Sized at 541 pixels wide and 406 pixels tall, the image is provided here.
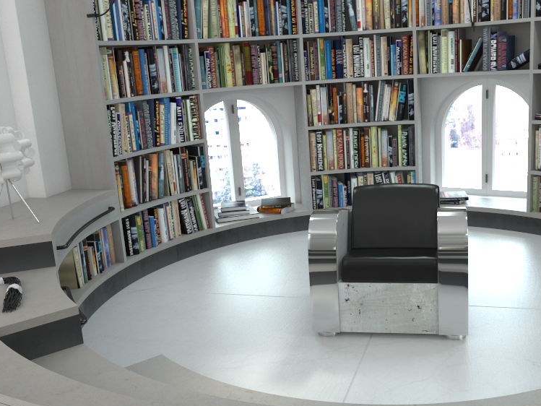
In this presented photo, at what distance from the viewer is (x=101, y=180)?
440 centimetres

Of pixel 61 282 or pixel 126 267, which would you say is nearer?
pixel 61 282

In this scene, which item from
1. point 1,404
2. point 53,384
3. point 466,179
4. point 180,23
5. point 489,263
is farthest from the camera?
point 466,179

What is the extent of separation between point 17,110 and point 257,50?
1.99m

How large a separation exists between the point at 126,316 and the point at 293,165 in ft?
7.83

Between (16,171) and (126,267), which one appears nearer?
(16,171)

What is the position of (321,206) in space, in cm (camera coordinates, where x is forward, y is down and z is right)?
(560, 3, 44)

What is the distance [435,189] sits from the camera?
3693 millimetres

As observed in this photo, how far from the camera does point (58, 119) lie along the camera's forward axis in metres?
4.37

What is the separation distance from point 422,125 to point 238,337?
2.99 meters

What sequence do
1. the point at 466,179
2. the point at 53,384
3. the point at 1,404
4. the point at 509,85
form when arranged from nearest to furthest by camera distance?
the point at 1,404 → the point at 53,384 → the point at 509,85 → the point at 466,179

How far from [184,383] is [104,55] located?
96.9 inches

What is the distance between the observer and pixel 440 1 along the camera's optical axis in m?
5.09

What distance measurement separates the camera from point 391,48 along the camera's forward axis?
533cm

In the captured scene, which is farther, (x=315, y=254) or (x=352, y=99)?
(x=352, y=99)

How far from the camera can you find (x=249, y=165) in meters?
24.7

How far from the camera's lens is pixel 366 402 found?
2.77 m

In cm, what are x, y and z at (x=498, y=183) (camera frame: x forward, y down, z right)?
(2795, -85, 1010)

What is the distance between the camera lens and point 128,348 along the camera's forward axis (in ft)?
11.5

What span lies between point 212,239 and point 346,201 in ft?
4.07

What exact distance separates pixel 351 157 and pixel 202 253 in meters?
1.53

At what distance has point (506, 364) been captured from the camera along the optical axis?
2989 millimetres

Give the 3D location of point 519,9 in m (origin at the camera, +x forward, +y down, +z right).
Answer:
(4.73, -1.46, 1.87)
